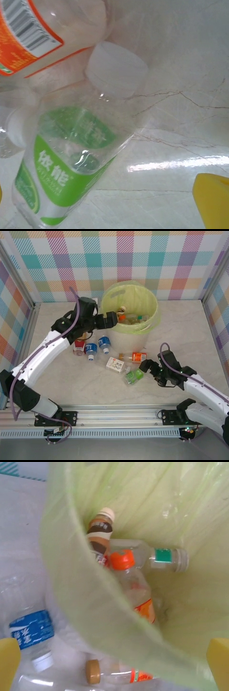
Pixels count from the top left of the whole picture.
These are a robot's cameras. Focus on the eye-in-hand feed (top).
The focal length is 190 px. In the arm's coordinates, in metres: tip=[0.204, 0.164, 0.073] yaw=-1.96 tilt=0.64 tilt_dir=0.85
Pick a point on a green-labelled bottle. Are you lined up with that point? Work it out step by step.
Green-labelled bottle: pixel (71, 175)
Spot straight below the gripper: (145, 140)
Error right in the picture ≈ -0.025 m
Error up in the picture ≈ -0.009 m
Picture right, in the arm's axes = (cos(yaw), sin(yaw)) = (cos(-1.96), sin(-1.96)) = (-0.379, -0.925)
Picture up, in the arm's axes = (-sin(yaw), cos(yaw)) = (0.925, -0.379)
Move = error right × picture right + error up × picture up = -0.025 × (-0.379, -0.925) + (-0.009) × (0.925, -0.379) = (0.001, 0.027) m
Target = tip + move = (0.204, 0.164) + (0.001, 0.027) = (0.205, 0.191) m
Length of the move = √(0.001² + 0.027²) = 0.027 m
Lined up (within 0.02 m)? 0.027 ≥ 0.02, so no
